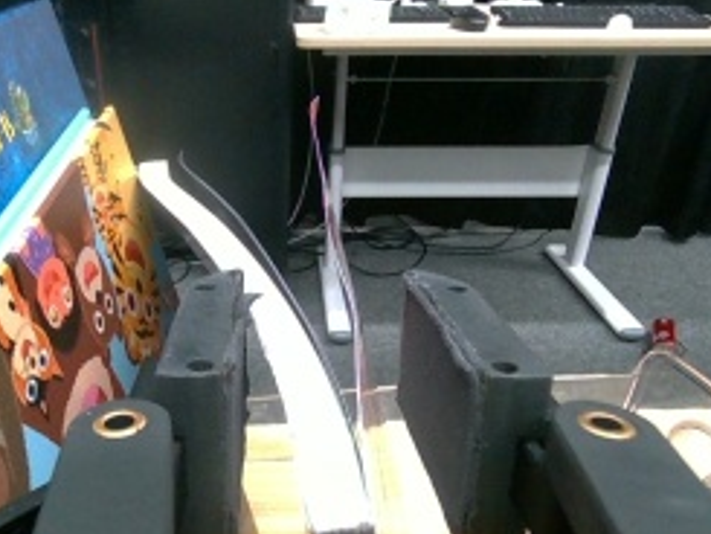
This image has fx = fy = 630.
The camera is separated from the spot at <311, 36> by 1.26 m.
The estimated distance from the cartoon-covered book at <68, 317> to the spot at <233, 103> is 1.48 m.
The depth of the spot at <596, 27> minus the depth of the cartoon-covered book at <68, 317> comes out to 1.28 m.
